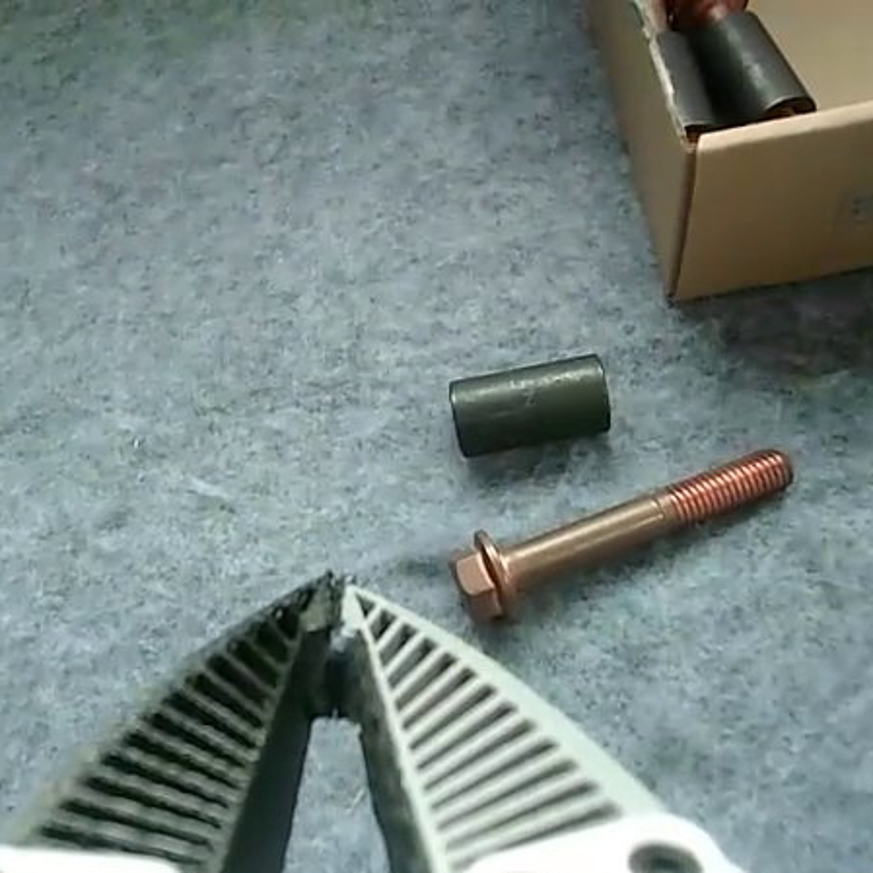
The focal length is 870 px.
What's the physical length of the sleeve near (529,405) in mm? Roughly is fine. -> Approximately 34 mm.
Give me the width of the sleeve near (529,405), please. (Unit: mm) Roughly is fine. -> 18 mm or so.
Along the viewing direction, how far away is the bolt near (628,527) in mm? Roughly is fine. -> The camera is 184 mm from the bolt near (628,527).
